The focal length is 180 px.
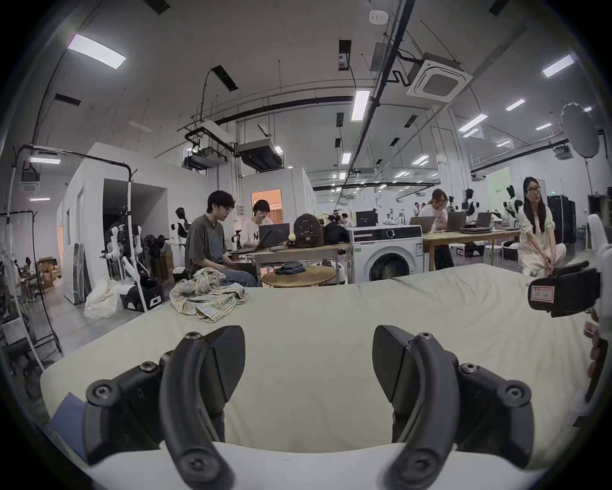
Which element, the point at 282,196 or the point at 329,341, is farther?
the point at 282,196

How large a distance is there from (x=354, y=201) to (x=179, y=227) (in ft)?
22.371

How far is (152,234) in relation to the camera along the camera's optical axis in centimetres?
380.9

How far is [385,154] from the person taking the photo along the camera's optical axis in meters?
7.326

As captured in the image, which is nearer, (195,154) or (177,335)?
(177,335)

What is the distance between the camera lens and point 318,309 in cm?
65.6

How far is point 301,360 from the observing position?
1.243 ft

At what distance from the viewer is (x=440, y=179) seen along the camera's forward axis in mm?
5373

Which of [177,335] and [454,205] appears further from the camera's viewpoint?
[454,205]

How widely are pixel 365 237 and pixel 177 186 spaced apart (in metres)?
5.167

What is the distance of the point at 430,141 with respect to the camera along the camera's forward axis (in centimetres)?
538.4

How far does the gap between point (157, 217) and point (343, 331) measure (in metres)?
5.346

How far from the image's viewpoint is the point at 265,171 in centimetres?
604.8

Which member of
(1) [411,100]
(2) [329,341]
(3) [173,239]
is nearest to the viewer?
(2) [329,341]

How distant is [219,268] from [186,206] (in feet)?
14.049

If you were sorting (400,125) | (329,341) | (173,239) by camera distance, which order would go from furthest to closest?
(400,125) > (173,239) > (329,341)

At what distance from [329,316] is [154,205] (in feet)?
17.921

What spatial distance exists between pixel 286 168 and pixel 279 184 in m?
0.653

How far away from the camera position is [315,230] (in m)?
1.360

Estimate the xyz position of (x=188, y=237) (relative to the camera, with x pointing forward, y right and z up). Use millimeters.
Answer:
(1287, -968, 68)

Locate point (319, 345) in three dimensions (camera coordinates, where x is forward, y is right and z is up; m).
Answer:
(0.430, 0.033, -0.262)

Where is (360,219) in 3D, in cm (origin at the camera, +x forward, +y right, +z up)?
(747.4, 229.5, 114.4)

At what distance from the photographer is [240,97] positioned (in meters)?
3.489
